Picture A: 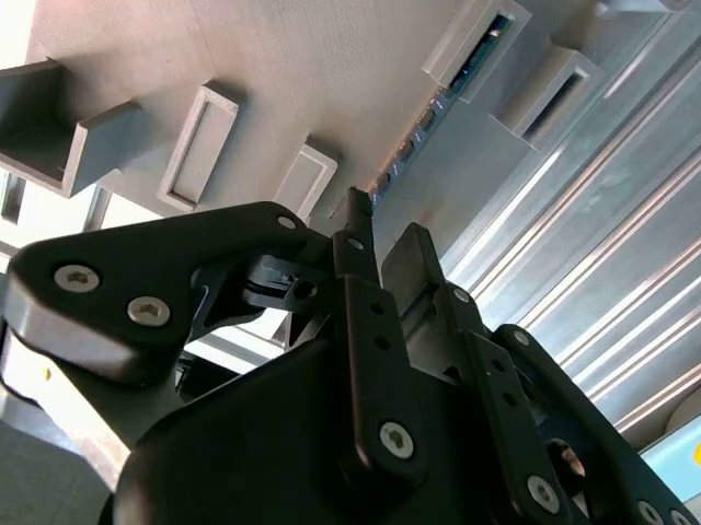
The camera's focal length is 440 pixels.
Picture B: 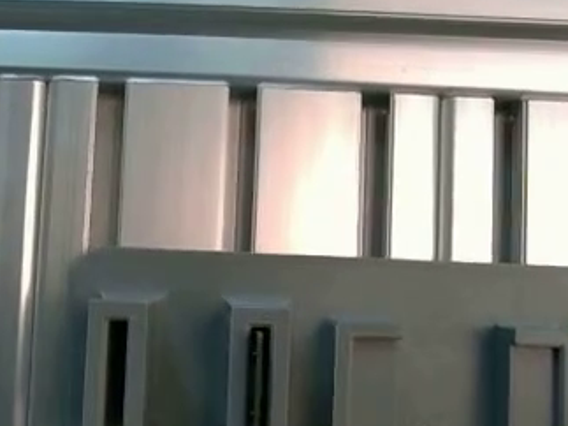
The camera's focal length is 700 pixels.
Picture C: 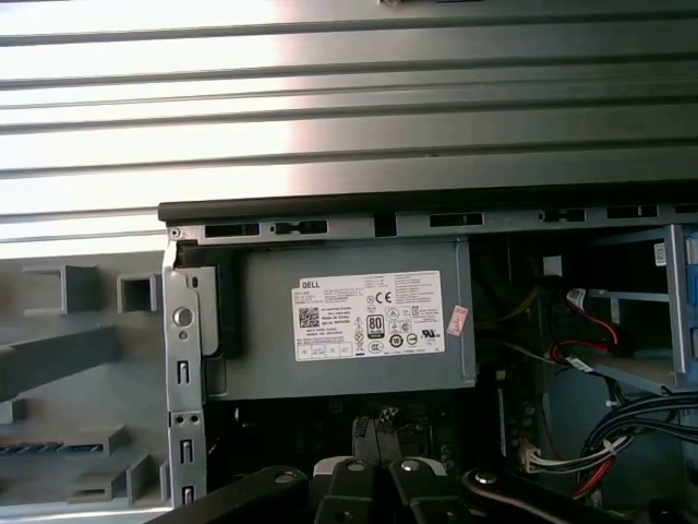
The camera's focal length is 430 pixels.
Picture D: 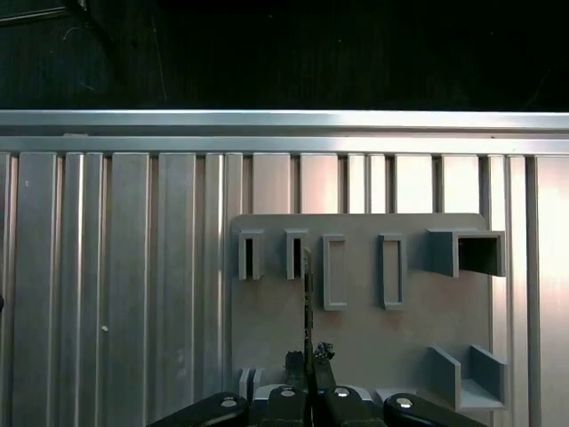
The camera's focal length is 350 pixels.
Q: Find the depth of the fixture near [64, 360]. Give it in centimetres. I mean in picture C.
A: 30.0
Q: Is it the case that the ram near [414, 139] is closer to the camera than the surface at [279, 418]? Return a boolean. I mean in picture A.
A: false
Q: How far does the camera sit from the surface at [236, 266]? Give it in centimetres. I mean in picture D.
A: 28.9
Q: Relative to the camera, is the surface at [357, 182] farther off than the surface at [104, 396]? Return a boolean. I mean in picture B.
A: true
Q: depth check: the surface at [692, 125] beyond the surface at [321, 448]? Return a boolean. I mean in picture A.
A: true
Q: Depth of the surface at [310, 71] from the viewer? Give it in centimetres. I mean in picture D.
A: 108.7
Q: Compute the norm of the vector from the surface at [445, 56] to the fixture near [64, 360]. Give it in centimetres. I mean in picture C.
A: 39.5
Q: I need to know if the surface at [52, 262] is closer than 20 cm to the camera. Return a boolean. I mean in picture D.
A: false
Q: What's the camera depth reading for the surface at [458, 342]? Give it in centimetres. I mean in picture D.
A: 28.4
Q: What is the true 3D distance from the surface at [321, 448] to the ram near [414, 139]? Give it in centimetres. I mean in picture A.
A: 14.5
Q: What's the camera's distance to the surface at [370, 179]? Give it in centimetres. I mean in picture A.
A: 20.3
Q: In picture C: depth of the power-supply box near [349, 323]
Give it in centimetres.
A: 22.4
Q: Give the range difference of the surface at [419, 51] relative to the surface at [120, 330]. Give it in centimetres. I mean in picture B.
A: 3.5
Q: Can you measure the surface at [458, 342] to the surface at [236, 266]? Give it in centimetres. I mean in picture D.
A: 19.1
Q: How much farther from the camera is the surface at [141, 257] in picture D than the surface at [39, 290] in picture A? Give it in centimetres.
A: 22.5
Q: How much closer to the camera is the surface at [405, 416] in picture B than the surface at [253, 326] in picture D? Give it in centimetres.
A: 8.3
